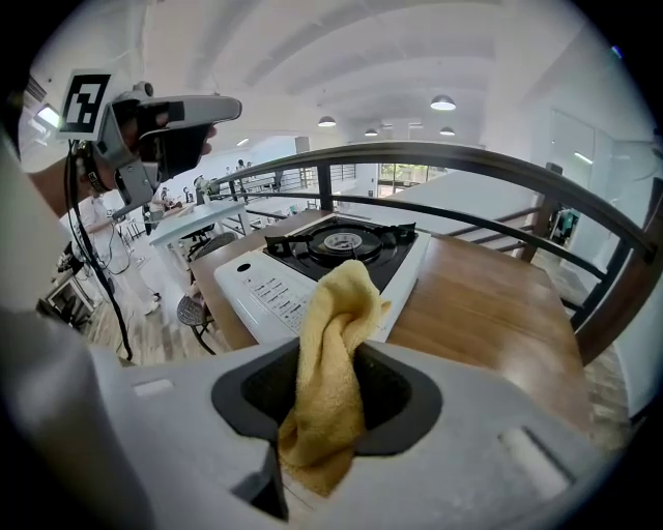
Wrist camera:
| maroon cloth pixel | not in view |
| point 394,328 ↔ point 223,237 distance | 103 cm |
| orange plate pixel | not found |
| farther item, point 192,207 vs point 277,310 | point 192,207 |
